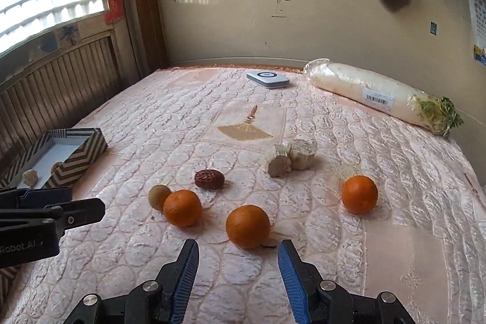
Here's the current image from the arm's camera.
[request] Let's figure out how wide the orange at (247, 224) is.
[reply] 0.031 m, roughly.
